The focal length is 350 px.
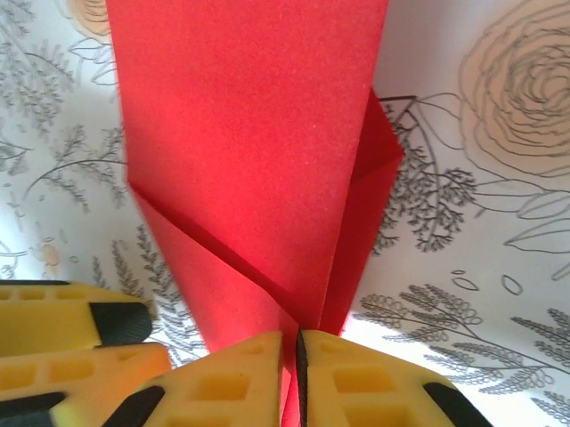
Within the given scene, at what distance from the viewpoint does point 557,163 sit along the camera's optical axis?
0.076m

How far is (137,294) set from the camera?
0.495 feet

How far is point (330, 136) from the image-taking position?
82 millimetres

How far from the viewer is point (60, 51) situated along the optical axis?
0.141 metres

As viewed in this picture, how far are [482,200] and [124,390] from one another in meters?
0.105

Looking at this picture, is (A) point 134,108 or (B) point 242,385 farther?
(A) point 134,108

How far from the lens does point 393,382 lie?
64mm

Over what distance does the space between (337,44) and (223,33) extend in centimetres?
3.4

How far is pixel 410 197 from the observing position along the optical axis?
3.62 inches

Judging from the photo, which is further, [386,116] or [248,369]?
[386,116]

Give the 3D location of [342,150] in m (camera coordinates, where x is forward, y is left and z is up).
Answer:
(0.081, -0.013, 0.015)

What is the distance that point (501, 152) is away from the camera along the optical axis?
81 mm

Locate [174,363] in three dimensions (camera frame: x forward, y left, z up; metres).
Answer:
(0.149, 0.049, -0.065)

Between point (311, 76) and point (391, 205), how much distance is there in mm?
40

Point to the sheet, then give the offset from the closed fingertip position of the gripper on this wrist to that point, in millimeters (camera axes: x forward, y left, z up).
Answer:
(249, 133), offset (1, 11, 57)

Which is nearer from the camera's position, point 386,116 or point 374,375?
point 374,375

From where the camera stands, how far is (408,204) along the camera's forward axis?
9.3 centimetres

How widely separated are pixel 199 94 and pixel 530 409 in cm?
12.4
